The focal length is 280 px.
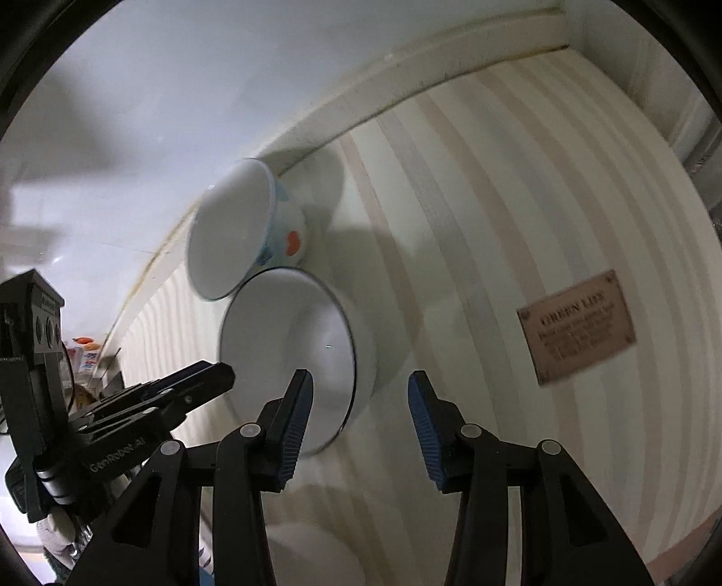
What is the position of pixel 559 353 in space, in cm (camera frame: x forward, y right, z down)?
(13.9, 12.3, 2.8)

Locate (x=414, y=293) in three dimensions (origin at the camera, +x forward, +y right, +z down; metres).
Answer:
(0.186, 0.037, -0.010)

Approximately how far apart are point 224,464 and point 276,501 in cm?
24.0

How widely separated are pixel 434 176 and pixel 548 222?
8.7 centimetres

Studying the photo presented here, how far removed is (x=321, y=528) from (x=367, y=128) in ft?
1.23

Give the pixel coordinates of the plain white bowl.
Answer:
(312, 554)

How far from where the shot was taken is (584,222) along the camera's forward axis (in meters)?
0.13

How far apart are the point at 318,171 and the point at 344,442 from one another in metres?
0.23

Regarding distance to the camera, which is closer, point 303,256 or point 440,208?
point 440,208

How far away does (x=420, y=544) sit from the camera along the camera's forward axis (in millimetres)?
163

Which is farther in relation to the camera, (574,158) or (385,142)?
(385,142)

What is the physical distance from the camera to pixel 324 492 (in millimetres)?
206

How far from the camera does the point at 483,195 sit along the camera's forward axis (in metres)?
0.17

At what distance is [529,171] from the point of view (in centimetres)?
15.1

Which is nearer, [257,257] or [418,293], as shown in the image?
[257,257]

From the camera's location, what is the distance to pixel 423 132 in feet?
0.62

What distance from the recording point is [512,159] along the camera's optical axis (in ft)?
0.51

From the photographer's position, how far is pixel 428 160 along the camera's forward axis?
18.5 cm
